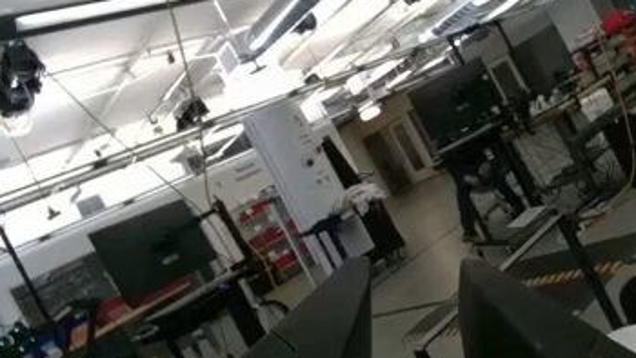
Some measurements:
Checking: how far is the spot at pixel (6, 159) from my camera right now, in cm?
480.9 cm

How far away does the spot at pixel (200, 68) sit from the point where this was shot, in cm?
488.0 cm

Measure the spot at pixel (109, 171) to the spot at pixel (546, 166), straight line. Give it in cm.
341.5 cm

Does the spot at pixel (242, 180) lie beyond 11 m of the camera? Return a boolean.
False

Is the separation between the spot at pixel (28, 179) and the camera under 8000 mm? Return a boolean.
True

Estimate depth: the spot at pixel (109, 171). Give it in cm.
486.6 cm

